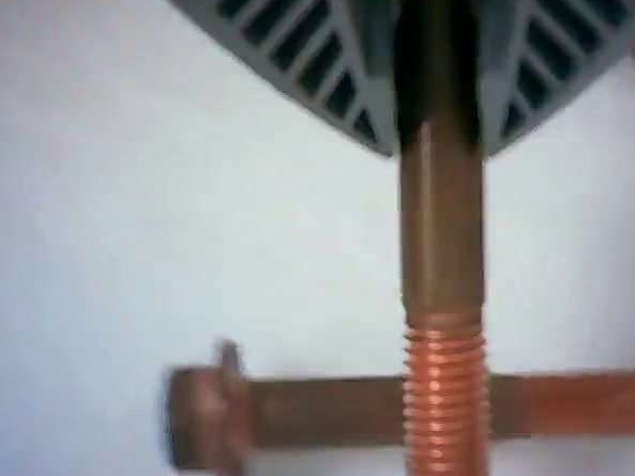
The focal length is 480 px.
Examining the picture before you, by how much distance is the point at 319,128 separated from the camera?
0.543 ft

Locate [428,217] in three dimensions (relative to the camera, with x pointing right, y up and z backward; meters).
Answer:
(0.021, 0.004, -0.092)

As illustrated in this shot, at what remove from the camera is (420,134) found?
0.291ft

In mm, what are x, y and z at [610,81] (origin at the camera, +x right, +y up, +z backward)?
(102, 54, -171)

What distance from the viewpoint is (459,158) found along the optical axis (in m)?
0.090

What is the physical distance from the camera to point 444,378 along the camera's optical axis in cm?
9.6

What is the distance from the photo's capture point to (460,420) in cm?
9.7

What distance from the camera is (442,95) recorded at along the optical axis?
0.283 ft

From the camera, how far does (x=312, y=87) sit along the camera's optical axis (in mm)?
78

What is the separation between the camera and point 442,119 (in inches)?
3.44

